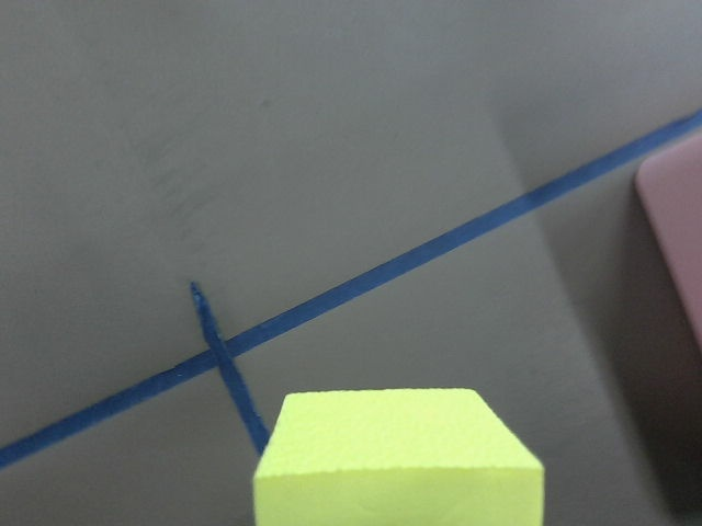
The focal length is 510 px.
### How far does the spot at pixel [524, 231] lie from the point of view of this shot? Reply in plain English.
Approximately 0.288 m.

### Can you estimate how far the spot at pixel [329, 358] is from the spot at pixel [388, 373]? Reply in plain English.
They're about 0.033 m apart.

### how far away is the spot at pixel [329, 358] from the camera in this shot
Reply in plain English.
It's about 0.273 m away.

### Depth ordering question: the spot at pixel [317, 471] in front of the spot at pixel [59, 455] relative to the camera?
Yes.

### How far apart are the spot at pixel [59, 455] and the spot at pixel [192, 16] in real space, point to point? Reply in plain English.
Looks like 0.237 m.

### What distance is the spot at pixel [265, 148] from the camera at? Reply in plain English.
The spot at pixel [265, 148] sits about 0.273 m away.

### Determine the distance from the spot at pixel [317, 471] to the spot at pixel [524, 231]. Reply in plain English.
That's roughly 0.236 m.

